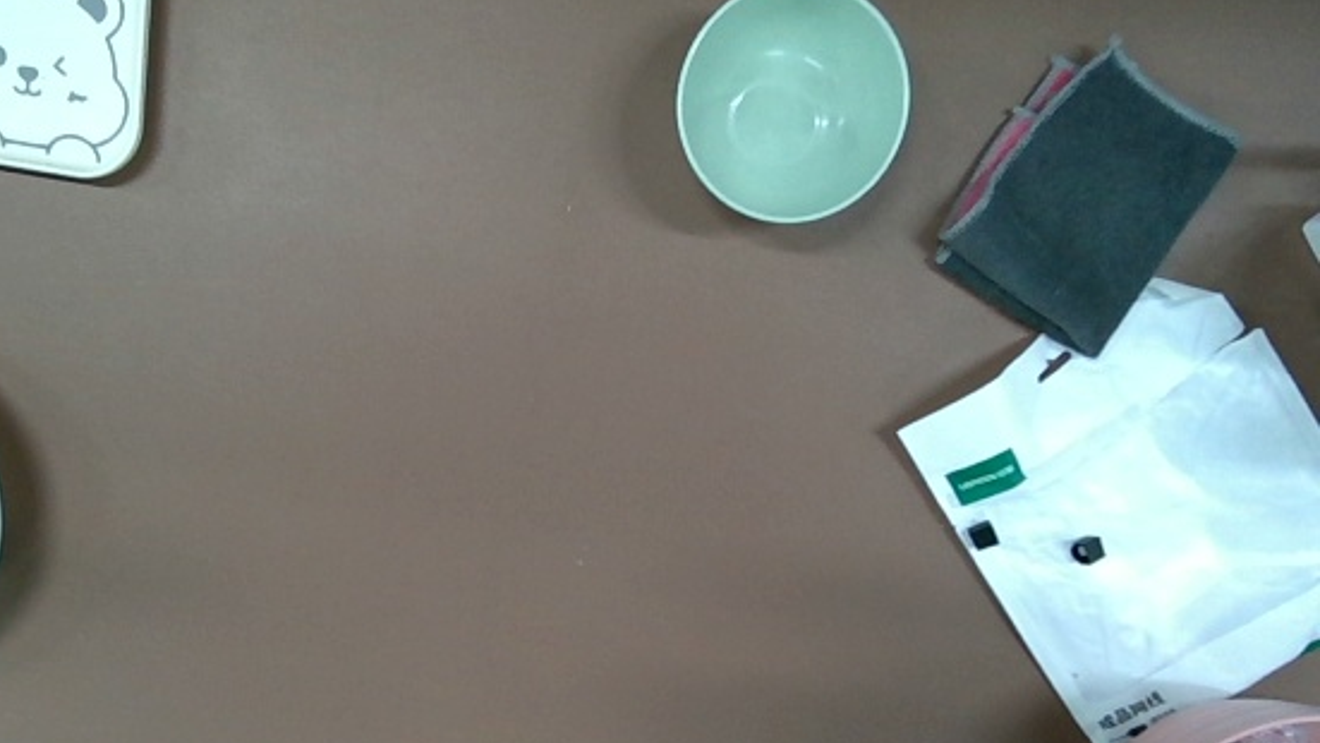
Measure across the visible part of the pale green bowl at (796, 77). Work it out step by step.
Physical size ~ 12.0 cm
Edges: (679, 99), (909, 99)
Size in pixels = 909 - 679 = 230 px
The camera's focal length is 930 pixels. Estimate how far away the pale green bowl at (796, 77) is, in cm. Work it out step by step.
Depth = focal length * physical size / size in pixels = 930 * 12.0 / 230 = 48.5 cm
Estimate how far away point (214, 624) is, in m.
0.601
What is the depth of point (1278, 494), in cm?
56.5
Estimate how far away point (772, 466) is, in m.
0.574
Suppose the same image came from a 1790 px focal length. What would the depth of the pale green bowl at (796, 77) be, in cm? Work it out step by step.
Depth = focal length * physical size / size in pixels = 1790 * 12.0 / 230 = 93.4 cm
